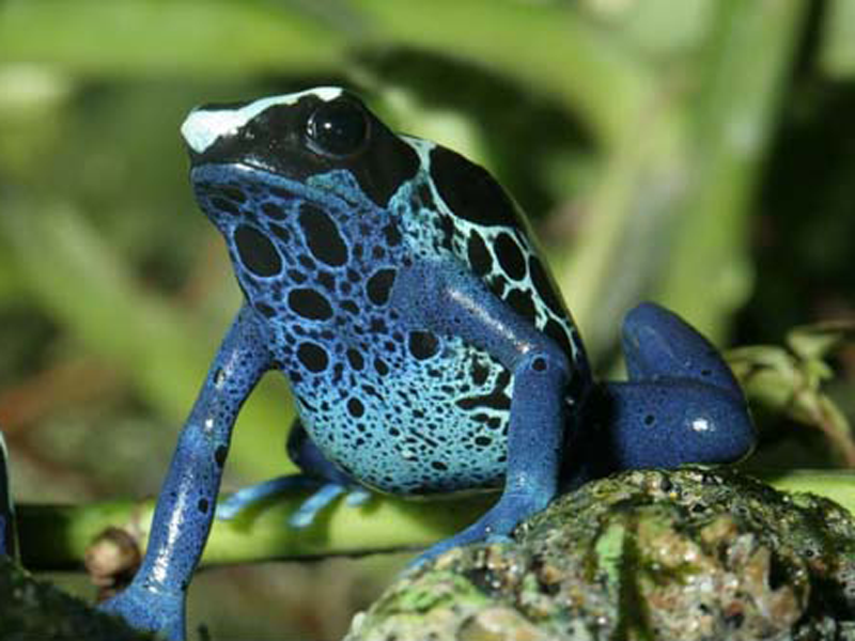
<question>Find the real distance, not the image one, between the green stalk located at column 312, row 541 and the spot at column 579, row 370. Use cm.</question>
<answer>2.9</answer>
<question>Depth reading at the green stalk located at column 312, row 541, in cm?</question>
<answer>21.4</answer>
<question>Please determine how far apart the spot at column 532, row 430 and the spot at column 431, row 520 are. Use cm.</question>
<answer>2.6</answer>
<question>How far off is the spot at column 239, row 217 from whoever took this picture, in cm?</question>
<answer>19.2</answer>
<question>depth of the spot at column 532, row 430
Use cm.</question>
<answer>18.8</answer>
